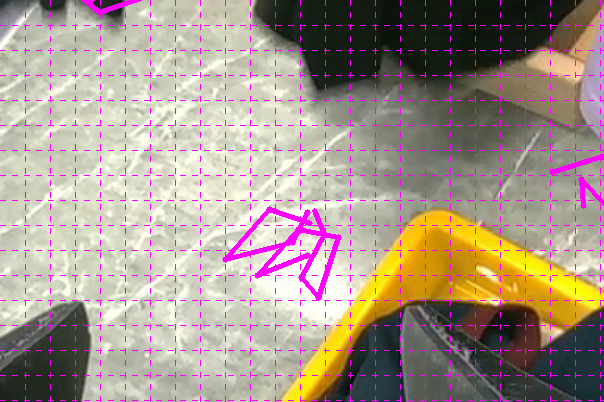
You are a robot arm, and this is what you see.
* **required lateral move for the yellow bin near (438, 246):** right
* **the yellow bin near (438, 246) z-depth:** 425 mm
